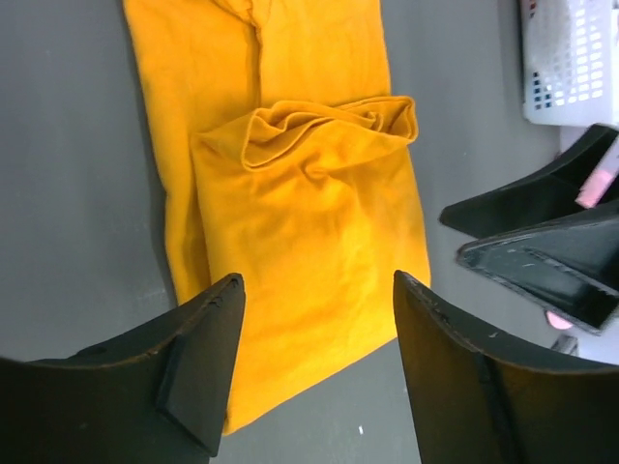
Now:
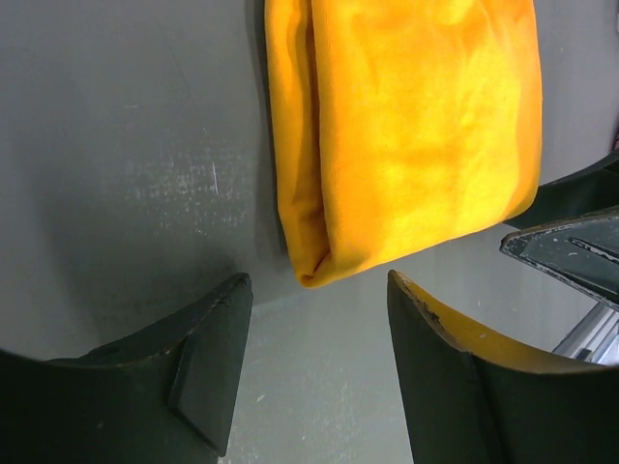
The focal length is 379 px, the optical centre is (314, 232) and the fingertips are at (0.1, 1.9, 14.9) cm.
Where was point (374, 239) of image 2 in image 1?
[259, 399]
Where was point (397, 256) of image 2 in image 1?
[281, 402]
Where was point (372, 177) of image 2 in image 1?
[258, 351]
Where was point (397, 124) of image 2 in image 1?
[279, 303]
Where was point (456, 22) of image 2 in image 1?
[329, 207]
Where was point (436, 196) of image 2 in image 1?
[320, 347]
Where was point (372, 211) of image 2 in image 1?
[258, 378]
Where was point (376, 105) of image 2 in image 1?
[260, 295]
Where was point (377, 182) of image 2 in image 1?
[263, 353]
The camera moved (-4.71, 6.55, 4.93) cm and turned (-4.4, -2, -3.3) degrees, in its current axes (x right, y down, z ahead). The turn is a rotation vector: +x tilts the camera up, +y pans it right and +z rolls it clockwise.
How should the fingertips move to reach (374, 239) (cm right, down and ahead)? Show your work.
In image 1: (259, 399)
Lens distortion: small
With the camera's turn undone = (259, 399) rotated by (4.4, 2, 3.3) degrees = (266, 362)
Parallax in y = 362 - 239 = 123 px
Pixels from centre = 362 - 232 = 130 px
Depth = (focal length · move down - pixels from centre · move ahead) / parallax = (379 · 6.55 - 130 · 4.93) / 123 = (2482.45 - 640.9) / 123 = 1841.55 / 123 = 15.0 cm
Right of the camera = (x - centre x) · depth / focal length = (374 - 314) · 15.0 / 379 = 2.4 cm
Down from the camera = (y - centre y) · depth / focal length = (239 - 232) · 15.0 / 379 = 0.3 cm
Offset = (right, down, depth) - fingertips = (2.4, 0.3, 15.0) - (0.1, 1.9, 14.9) = (2.3, -1.6, 0.1) cm
Between the fingers? maybe
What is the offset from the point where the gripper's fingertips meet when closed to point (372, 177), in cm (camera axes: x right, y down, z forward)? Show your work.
In image 1: (258, 351)
Lens distortion: small
With the camera's turn undone = (258, 351) rotated by (4.4, 2, 3.3) degrees = (267, 316)
Parallax in y = 316 - 177 = 139 px
Pixels from centre = 316 - 232 = 84 px
Depth = (focal length · move down - pixels from centre · move ahead) / parallax = (379 · 6.55 - 84 · 4.93) / 139 = (2482.45 - 414.12) / 139 = 2068.33 / 139 = 14.9 cm
Right of the camera = (x - centre x) · depth / focal length = (372 - 314) · 14.9 / 379 = 2.3 cm
Down from the camera = (y - centre y) · depth / focal length = (177 - 232) · 14.9 / 379 = -2.2 cm
Offset = (right, down, depth) - fingertips = (2.3, -2.2, 14.9) - (0.1, 1.9, 14.9) = (2.2, -4.1, 0.0) cm
Between the fingers? no
